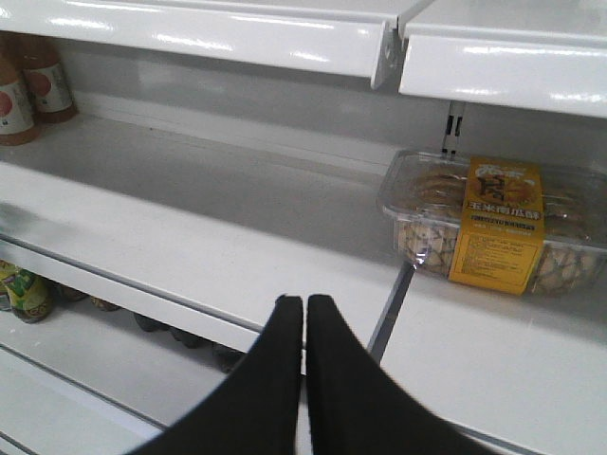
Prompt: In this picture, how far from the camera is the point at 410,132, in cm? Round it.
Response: 65

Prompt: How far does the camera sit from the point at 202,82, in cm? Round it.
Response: 76

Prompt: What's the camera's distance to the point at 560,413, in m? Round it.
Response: 0.38

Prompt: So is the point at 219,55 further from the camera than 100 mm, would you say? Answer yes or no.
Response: yes

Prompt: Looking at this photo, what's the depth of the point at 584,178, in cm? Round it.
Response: 52

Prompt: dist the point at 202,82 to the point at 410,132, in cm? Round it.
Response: 34

